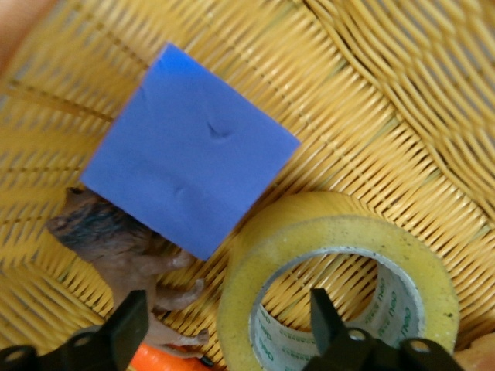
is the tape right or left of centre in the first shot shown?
Right.
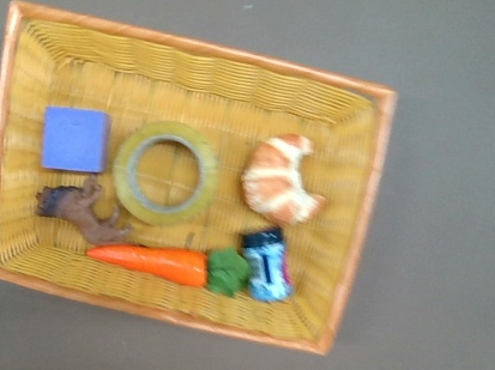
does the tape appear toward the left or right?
Left.
